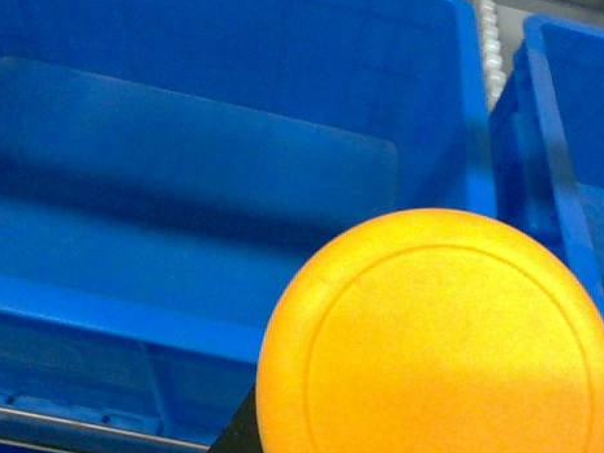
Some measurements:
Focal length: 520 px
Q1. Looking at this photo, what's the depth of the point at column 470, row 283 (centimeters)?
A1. 6.3 cm

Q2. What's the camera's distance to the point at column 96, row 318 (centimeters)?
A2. 20.1 cm

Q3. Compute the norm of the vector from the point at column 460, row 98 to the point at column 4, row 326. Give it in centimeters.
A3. 27.8 cm

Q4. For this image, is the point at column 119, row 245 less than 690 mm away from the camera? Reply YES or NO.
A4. YES

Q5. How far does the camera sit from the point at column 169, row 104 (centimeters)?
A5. 50.7 cm

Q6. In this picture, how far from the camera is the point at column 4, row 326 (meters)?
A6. 0.223 m

